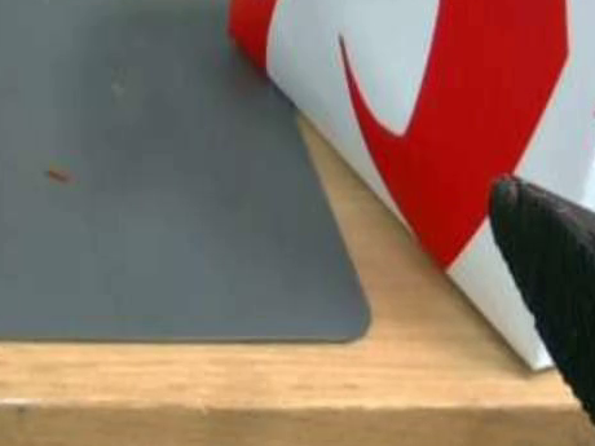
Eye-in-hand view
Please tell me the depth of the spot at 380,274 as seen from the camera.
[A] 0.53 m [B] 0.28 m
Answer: B
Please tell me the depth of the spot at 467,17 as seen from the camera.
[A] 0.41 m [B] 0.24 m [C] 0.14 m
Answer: B
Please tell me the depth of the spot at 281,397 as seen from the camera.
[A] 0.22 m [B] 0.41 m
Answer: A
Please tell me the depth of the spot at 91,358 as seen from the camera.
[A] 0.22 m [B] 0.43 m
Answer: A
